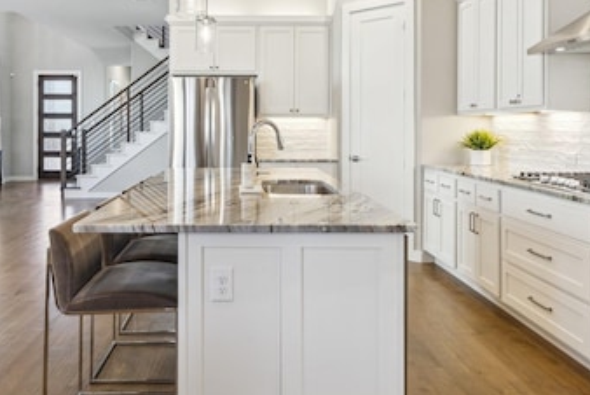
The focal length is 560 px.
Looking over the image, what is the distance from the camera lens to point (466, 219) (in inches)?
164

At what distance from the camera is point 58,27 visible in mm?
9585

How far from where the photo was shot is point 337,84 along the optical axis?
229 inches

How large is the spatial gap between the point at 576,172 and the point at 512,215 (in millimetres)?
682

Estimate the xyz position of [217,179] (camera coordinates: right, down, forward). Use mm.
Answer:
(-506, -124, 3578)

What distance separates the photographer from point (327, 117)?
6159mm

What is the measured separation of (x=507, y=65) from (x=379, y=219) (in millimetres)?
2581

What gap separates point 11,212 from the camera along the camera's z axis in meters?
7.78

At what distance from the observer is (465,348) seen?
3.32 meters

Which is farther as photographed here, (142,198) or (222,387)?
(142,198)

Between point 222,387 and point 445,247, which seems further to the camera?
point 445,247

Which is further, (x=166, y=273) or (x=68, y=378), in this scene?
(x=68, y=378)

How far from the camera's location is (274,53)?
5.95 metres

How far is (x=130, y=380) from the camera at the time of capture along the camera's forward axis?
109 inches

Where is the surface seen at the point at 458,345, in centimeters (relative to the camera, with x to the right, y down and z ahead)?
(91, 81, 337)

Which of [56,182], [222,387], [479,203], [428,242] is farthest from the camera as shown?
[56,182]

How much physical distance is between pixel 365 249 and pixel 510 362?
1.60 metres

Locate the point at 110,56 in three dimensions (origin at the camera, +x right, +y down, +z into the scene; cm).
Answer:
(-424, -323, 1228)

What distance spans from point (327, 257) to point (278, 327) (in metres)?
0.30

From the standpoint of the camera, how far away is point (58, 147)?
12.5m

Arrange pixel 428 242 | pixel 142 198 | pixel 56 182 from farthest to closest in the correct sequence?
pixel 56 182
pixel 428 242
pixel 142 198

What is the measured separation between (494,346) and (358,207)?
1.55m

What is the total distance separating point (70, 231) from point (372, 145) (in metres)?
3.68
